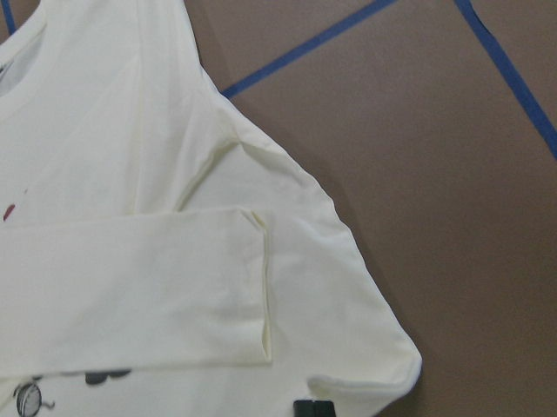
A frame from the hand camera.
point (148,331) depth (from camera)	32.5 cm.
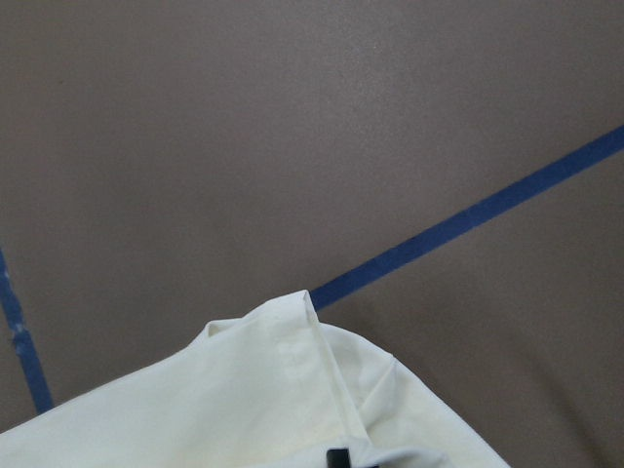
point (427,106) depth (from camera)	23.1 cm.
